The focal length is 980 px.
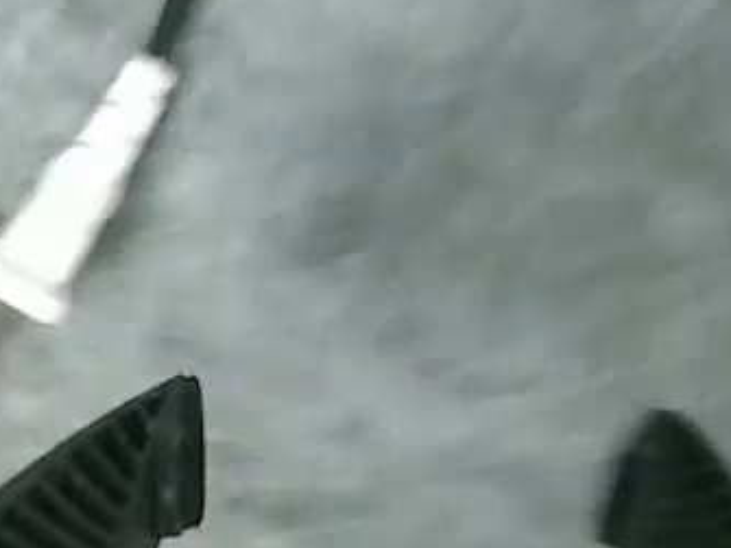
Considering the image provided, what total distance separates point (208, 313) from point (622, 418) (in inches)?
2.72

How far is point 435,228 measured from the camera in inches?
6.01

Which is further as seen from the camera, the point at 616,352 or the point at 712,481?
the point at 616,352

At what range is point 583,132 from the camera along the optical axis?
15.0cm

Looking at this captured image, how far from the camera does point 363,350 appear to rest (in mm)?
157

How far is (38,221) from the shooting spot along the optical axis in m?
0.15

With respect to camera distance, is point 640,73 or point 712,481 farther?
point 640,73

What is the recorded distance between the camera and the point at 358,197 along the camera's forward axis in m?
0.15

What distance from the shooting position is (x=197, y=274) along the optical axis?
152 mm

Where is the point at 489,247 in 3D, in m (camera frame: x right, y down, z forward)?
(0.019, -0.004, 0.154)

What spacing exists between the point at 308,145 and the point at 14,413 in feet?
0.21

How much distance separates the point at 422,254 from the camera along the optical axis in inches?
6.05

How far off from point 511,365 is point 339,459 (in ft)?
0.10

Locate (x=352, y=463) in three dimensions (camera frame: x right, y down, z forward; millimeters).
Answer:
(-2, 31, 162)

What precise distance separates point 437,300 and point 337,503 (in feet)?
0.12

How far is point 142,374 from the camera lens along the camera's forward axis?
0.15 m

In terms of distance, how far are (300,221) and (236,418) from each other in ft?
0.11

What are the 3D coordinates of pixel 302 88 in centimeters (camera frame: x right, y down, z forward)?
(-0.9, -2.8, 14.5)

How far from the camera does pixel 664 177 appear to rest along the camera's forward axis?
0.502 ft

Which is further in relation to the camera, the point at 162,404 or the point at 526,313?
the point at 526,313

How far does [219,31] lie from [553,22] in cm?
4.9
